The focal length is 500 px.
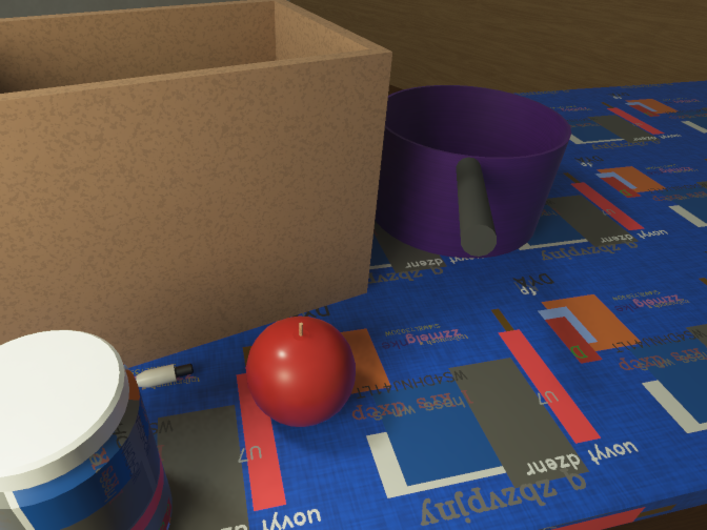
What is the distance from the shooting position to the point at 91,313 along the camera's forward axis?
34.7 centimetres

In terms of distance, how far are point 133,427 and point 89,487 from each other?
0.030 metres

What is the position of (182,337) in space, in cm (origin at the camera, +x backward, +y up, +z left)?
(-40.2, -5.9, 14.0)

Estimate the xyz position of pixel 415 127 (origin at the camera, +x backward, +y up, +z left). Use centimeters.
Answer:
(-64.1, 17.2, -7.6)

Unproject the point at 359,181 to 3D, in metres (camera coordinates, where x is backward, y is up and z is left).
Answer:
(-0.401, 0.066, -0.004)

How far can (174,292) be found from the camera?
0.373 meters

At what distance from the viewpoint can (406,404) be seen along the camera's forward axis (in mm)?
386

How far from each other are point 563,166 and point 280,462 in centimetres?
57.9

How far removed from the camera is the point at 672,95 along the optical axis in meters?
0.987

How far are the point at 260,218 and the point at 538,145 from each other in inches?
14.71

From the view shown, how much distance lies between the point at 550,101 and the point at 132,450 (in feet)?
3.008

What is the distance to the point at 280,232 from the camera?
391 millimetres

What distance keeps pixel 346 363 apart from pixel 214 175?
155mm

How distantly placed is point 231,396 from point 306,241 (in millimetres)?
135

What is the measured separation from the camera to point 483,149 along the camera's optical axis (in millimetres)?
658

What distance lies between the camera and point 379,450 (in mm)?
353

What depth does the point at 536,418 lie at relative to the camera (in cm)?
38.6

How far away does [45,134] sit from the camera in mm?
269
